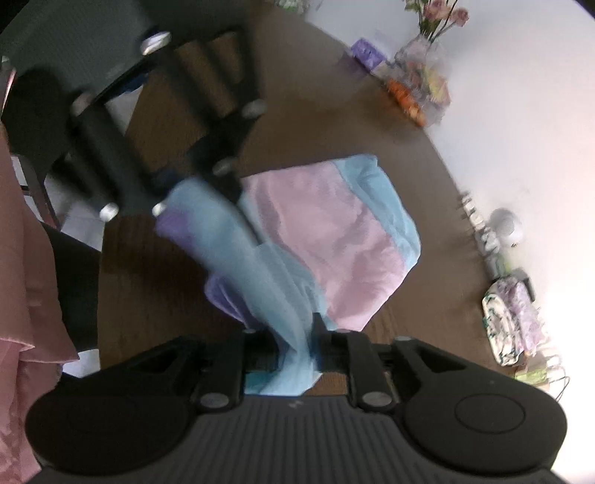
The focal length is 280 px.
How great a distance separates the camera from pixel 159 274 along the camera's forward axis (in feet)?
0.490

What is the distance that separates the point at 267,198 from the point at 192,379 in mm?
161

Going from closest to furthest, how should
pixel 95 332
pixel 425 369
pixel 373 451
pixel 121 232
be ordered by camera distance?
1. pixel 373 451
2. pixel 425 369
3. pixel 121 232
4. pixel 95 332

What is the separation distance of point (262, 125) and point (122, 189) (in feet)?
0.675

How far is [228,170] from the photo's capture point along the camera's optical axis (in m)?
0.110

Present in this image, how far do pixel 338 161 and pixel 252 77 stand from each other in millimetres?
203

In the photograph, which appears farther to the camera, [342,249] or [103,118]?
[342,249]

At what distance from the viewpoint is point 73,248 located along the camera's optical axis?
264 mm

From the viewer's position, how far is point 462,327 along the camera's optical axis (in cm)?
35.7

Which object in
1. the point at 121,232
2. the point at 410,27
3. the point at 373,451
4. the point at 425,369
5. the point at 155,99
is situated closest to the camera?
the point at 373,451

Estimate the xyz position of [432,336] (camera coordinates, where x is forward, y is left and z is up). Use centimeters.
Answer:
(29.2, -16.1, -10.1)

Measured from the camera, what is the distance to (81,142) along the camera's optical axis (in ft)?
0.269

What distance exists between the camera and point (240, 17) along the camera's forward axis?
7.6 cm

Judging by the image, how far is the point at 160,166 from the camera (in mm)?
179

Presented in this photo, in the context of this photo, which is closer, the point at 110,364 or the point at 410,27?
the point at 110,364

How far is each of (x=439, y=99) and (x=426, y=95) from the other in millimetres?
52

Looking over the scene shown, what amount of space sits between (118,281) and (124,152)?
0.076 m

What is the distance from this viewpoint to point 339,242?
0.234m

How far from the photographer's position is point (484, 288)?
1.667ft

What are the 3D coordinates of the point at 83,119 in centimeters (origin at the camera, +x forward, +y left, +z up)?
(7.7, 8.5, 5.2)

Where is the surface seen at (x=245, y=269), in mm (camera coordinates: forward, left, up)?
(111, 21, -7)

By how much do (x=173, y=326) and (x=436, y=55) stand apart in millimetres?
1005

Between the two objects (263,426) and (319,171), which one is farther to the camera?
(319,171)
